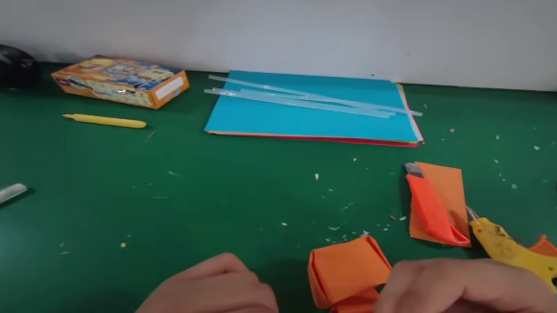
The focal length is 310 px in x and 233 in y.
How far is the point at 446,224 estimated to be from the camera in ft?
0.981

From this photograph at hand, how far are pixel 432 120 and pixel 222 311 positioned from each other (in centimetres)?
45.4

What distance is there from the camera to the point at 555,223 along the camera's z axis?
0.308 meters

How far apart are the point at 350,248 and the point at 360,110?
1.031 feet

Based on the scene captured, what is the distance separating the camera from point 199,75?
1.832ft

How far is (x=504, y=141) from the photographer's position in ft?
1.393

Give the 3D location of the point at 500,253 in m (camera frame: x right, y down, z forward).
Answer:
(0.217, 0.127, 0.269)

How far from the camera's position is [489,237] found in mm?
284

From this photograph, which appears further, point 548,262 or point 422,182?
point 422,182

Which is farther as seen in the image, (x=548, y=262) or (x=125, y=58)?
(x=125, y=58)

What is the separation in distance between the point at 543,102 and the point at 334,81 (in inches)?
15.92

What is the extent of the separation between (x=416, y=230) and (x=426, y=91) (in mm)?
374

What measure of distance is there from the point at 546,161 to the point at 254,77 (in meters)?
0.498

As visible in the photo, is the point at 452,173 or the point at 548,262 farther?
the point at 452,173

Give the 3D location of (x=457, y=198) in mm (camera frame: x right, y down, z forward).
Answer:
(218, 68, 343)

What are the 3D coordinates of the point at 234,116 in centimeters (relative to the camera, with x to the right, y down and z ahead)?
(-6.1, -7.7, 46.5)

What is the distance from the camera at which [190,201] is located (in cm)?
35.4

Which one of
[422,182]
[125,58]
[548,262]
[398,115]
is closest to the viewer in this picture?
[548,262]

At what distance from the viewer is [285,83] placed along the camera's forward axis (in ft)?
1.775

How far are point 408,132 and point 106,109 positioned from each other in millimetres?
443

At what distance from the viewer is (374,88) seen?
53.4 centimetres

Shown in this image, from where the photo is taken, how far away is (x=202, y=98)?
50.7 centimetres

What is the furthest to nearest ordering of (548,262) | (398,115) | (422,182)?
(398,115)
(422,182)
(548,262)
